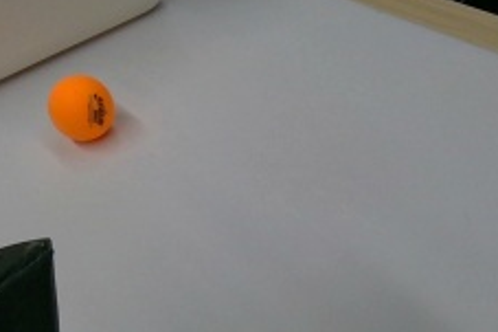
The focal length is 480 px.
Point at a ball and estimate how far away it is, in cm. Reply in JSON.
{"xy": [82, 106], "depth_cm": 28.5}
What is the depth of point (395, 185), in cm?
26.9
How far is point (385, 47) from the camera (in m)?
0.365
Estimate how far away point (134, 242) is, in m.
0.253
